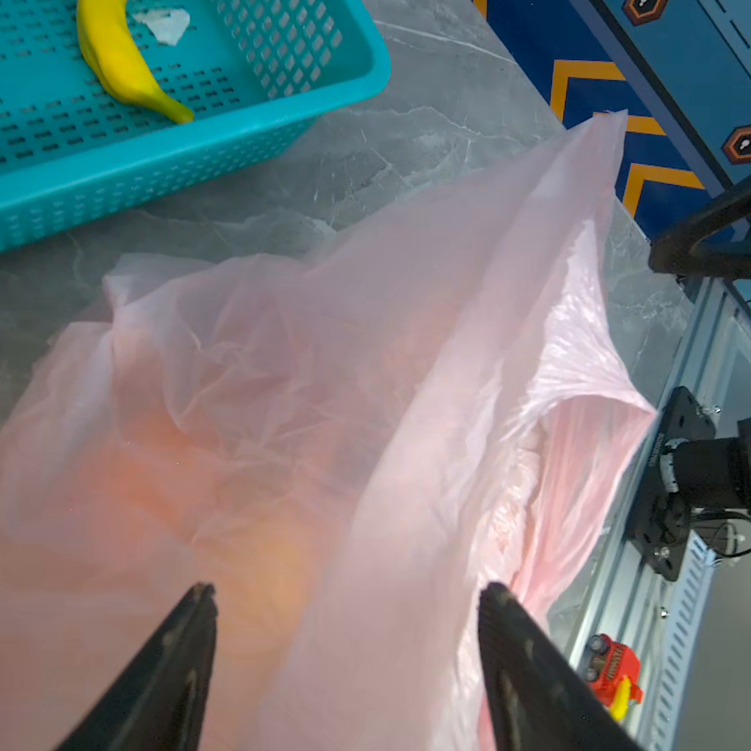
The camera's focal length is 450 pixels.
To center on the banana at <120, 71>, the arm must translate left.
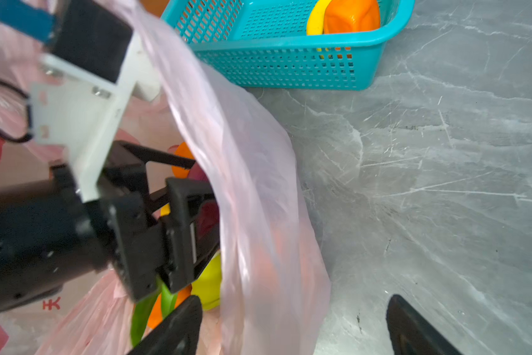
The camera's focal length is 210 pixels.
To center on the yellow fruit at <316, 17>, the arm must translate right.
